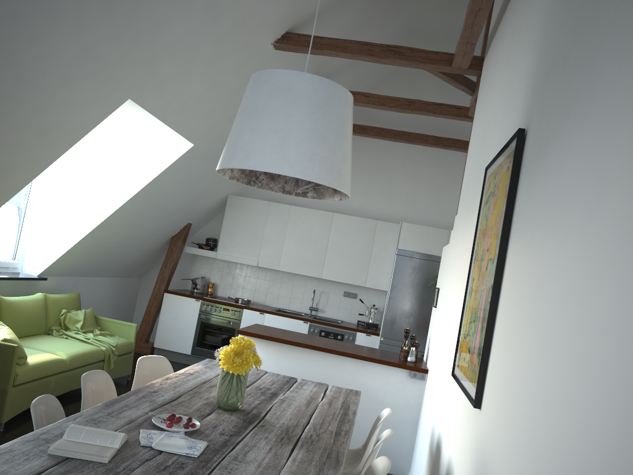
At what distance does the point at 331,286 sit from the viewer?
781cm

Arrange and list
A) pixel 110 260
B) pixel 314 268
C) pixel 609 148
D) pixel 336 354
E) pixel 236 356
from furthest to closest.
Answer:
pixel 314 268 > pixel 110 260 > pixel 336 354 > pixel 236 356 > pixel 609 148

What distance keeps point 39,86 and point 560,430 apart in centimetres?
350

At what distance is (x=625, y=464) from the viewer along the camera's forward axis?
0.96 meters

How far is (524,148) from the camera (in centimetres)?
230

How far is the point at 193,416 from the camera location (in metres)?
2.56

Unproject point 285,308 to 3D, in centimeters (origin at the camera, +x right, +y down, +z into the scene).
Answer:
(-44, 103, 787)

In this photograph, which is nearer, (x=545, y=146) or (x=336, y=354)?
(x=545, y=146)

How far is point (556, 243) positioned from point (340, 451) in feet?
4.58

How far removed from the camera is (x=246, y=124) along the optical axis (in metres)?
2.58

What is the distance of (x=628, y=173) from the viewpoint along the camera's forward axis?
117cm

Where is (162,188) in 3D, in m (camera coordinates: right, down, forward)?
(-1.69, -0.54, 6.02)

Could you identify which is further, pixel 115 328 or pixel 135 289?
pixel 135 289

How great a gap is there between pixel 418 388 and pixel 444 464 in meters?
1.75

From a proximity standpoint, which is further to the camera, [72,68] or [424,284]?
[424,284]

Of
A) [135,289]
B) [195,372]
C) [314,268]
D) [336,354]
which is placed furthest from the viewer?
[135,289]

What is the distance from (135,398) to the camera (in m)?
2.66

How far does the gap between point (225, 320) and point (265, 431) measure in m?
4.73

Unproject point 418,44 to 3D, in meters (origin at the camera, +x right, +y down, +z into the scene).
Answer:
(1.36, -2.58, 7.31)

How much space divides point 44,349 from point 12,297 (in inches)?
25.2

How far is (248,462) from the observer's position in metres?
2.11

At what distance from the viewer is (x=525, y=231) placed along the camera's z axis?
2024mm

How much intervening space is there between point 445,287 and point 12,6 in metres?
3.46
